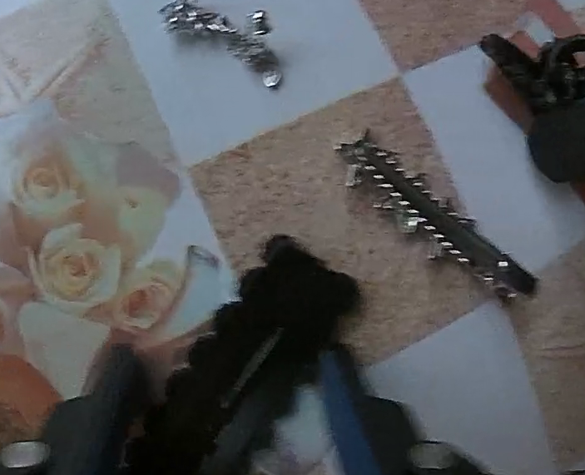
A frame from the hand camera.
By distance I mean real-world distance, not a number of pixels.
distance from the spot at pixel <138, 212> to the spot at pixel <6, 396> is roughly 6 centimetres
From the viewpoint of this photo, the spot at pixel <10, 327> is 12 centimetres away.
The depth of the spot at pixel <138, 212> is 12 centimetres.
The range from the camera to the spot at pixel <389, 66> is 14 centimetres.
